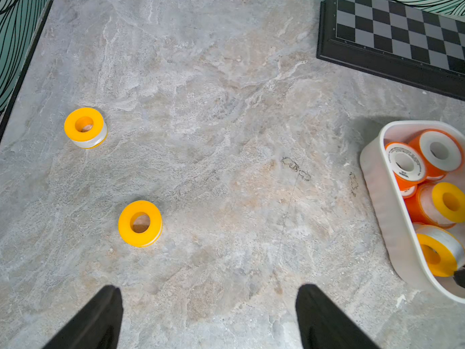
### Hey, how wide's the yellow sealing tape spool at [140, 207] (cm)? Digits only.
6

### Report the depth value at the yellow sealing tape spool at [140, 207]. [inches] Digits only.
13

